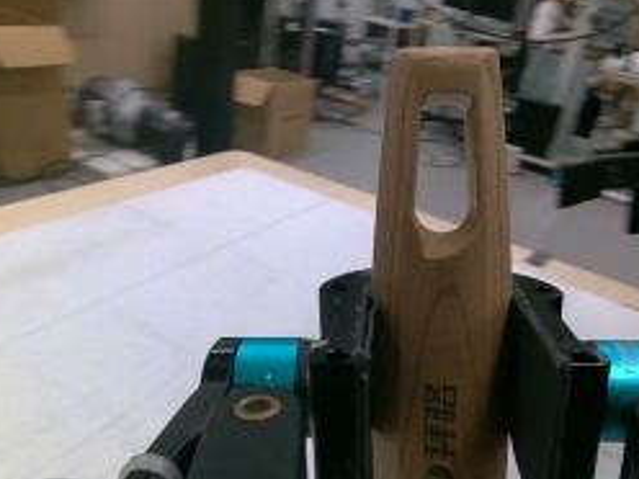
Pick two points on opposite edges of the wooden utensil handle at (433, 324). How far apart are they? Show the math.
Actual span ~ 1.9 cm
Endpoints: (377, 324), (506, 324)
Span in pixels = 506 - 377 = 129 px
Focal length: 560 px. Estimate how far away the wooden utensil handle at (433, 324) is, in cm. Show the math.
Distance = focal length * actual span / span in pixels = 560 * 1.9 / 129 = 8.2 cm
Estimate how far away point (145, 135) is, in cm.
240.8
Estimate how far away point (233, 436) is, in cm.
6.3
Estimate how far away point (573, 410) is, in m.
0.070
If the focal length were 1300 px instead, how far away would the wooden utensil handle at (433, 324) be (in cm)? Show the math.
Distance = focal length * actual span / span in pixels = 1300 * 1.9 / 129 = 19.1 cm
